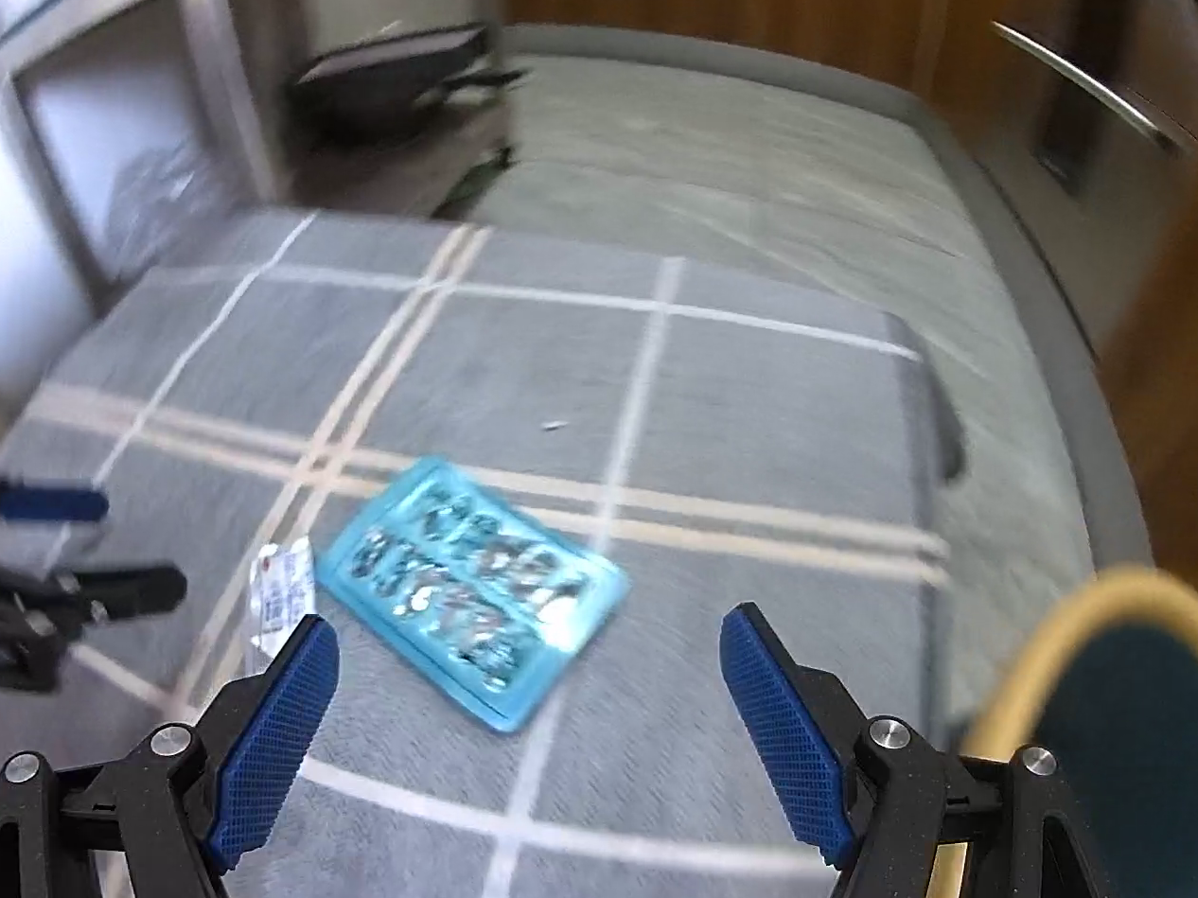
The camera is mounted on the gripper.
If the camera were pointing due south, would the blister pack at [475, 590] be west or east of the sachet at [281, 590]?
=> West.
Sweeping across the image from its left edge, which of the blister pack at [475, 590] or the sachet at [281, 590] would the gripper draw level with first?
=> The sachet.
